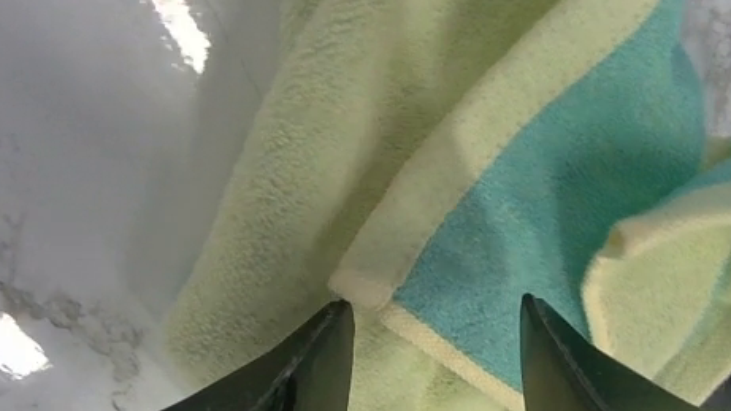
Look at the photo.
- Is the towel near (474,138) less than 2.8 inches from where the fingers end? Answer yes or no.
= yes
